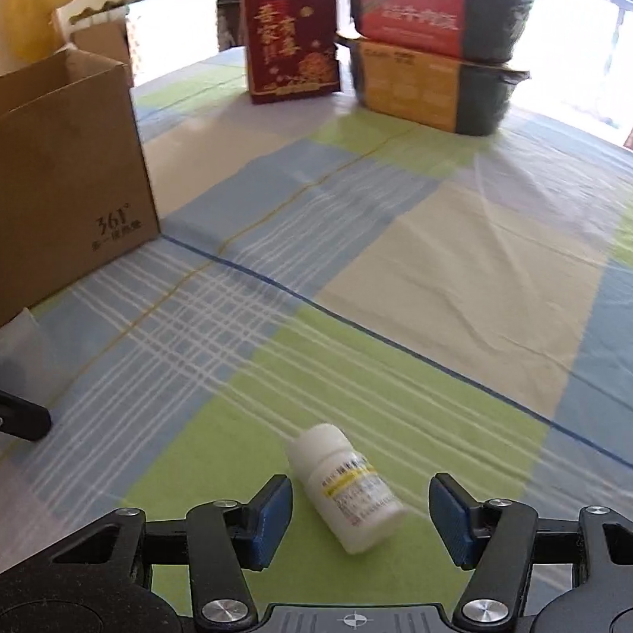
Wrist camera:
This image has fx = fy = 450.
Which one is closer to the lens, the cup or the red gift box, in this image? the cup
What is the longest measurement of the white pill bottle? about 53 mm
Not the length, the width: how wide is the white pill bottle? about 27 mm
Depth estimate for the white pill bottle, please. about 156 mm
